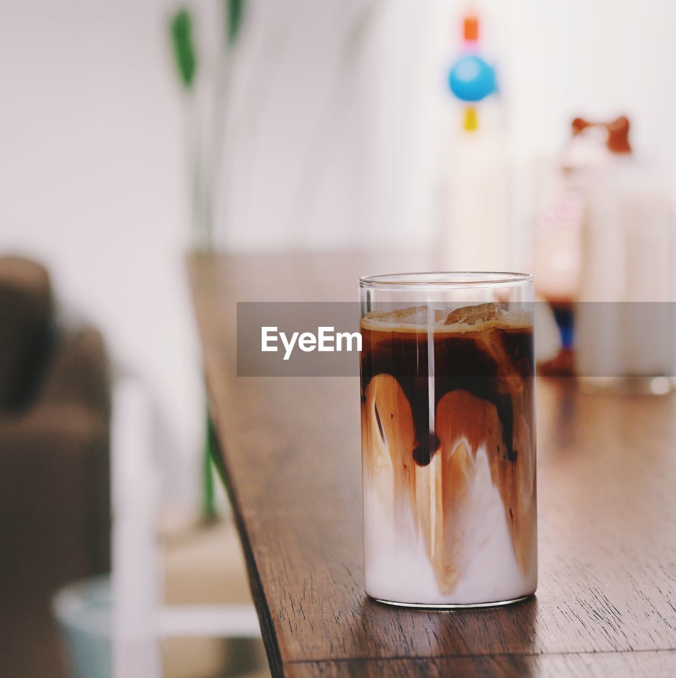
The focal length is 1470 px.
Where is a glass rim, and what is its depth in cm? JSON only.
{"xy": [445, 280], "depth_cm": 52.6}
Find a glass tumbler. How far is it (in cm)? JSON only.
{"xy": [448, 438], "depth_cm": 51.5}
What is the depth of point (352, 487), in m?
0.674
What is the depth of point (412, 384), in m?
0.520
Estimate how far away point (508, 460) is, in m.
0.522
